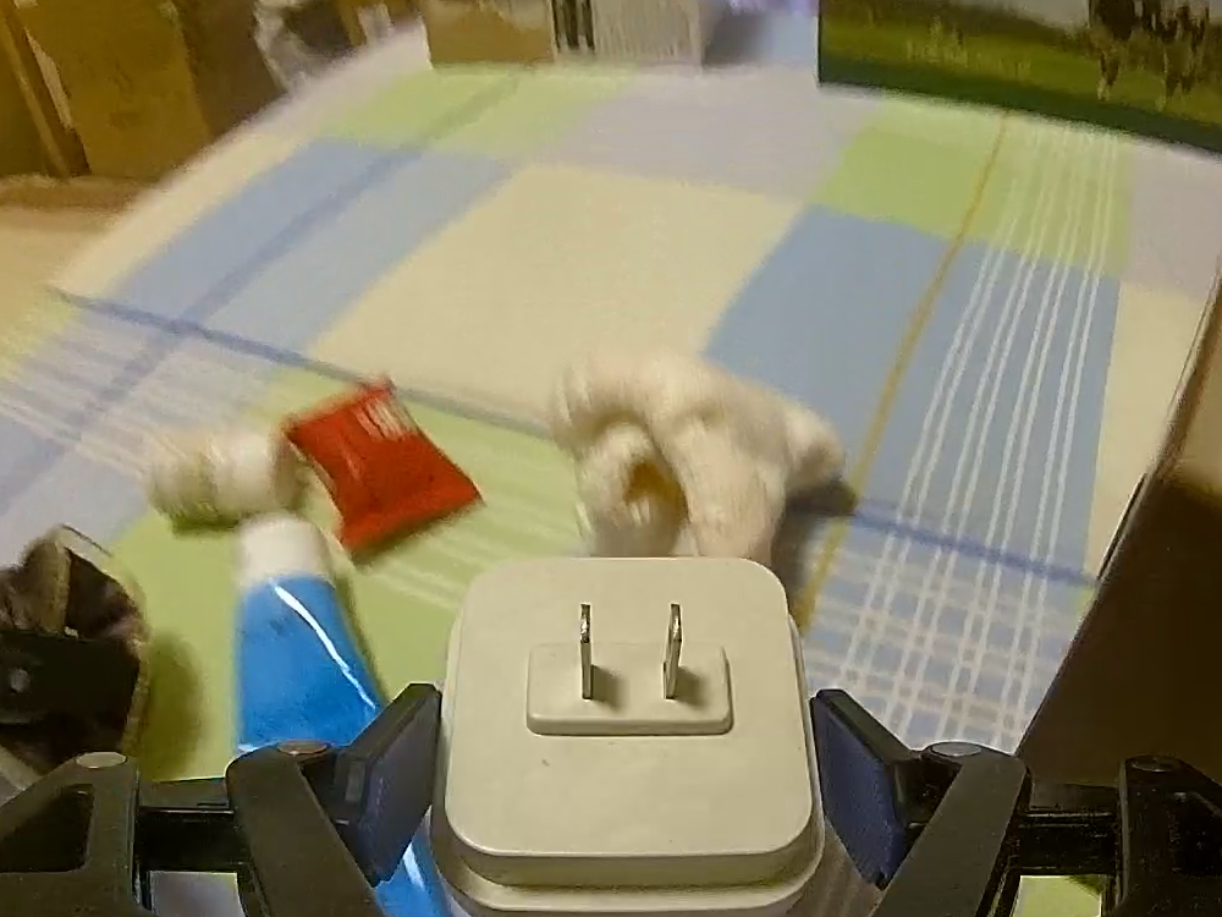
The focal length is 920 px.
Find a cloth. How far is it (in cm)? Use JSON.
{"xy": [687, 455], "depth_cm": 21.8}
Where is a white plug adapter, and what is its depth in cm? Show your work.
Pixel: (626, 731)
Edge pixels: (441, 745), (812, 745)
Size in pixels = 812 - 441 = 371 px
Real size ~ 5.0 cm
Depth = focal length * real size / size in pixels = 920 * 5.0 / 371 = 12.4 cm
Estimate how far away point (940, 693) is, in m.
0.23
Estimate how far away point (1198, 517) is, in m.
0.11
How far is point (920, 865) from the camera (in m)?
0.07
